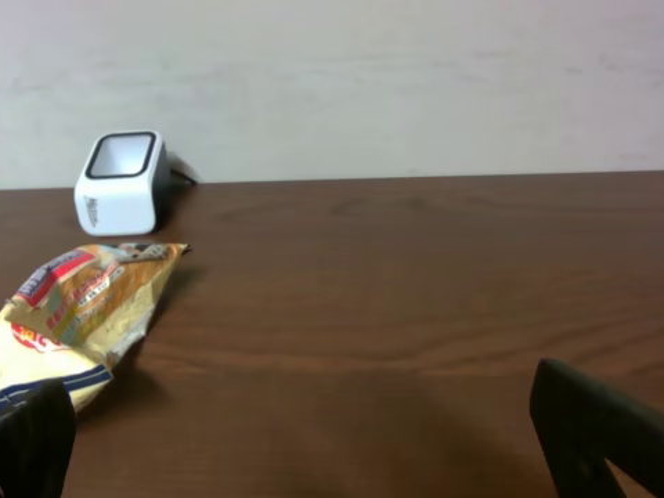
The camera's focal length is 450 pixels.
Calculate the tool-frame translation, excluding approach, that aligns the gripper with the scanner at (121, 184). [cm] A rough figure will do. left by 19, down by 7
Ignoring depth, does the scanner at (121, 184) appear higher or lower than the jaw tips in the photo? higher
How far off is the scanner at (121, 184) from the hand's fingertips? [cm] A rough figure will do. 45
